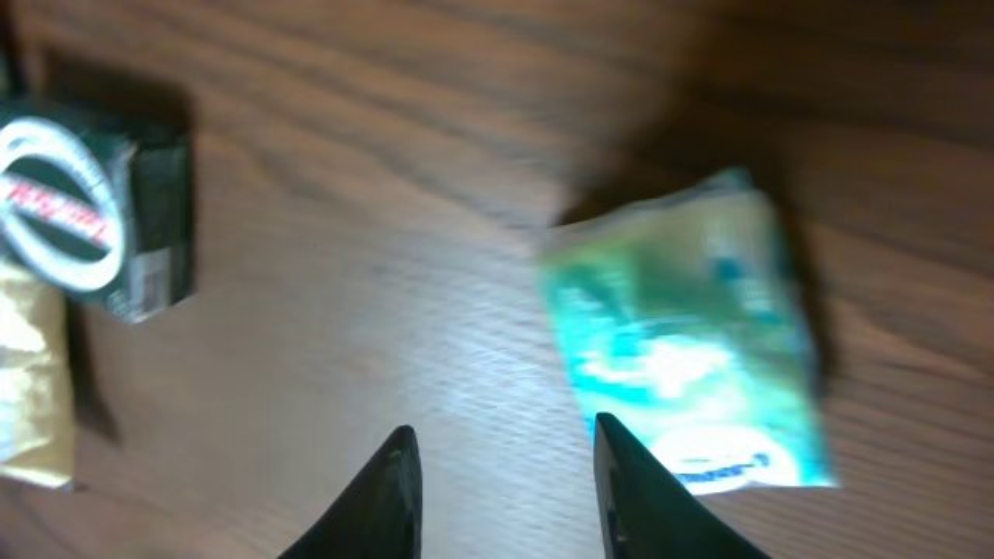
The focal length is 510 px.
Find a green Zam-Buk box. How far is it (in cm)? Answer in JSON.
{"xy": [95, 179], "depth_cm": 15.1}
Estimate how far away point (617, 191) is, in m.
0.132
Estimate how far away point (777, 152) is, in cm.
11.9
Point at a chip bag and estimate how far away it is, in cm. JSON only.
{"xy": [668, 280], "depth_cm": 11.4}
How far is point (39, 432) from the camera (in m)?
0.207
